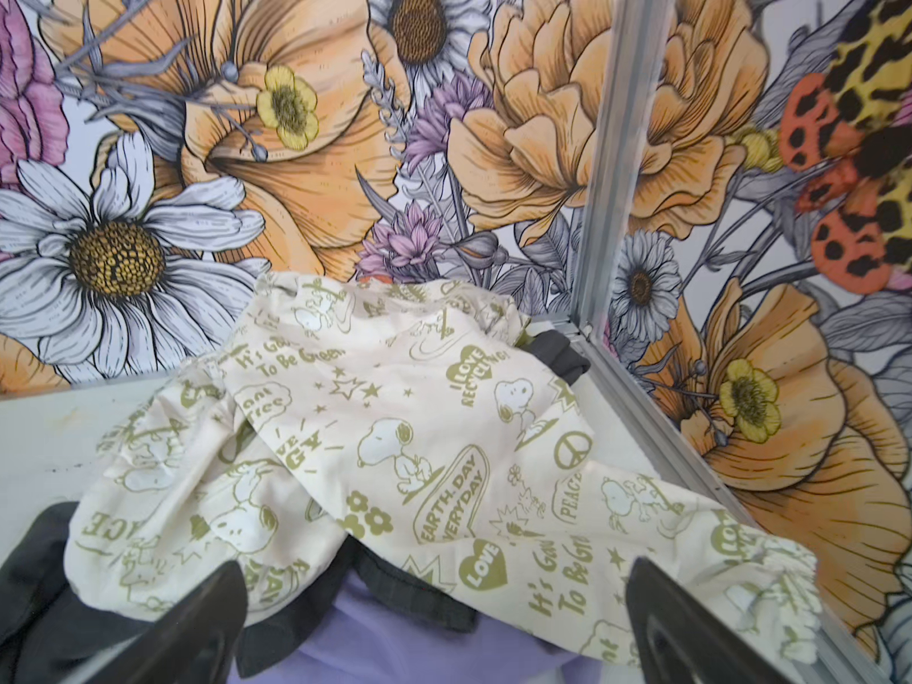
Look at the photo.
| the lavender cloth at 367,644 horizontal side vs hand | left |
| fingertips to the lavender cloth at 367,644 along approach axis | 6.4 centimeters |
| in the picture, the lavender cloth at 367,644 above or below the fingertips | below |
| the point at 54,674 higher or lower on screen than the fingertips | lower |
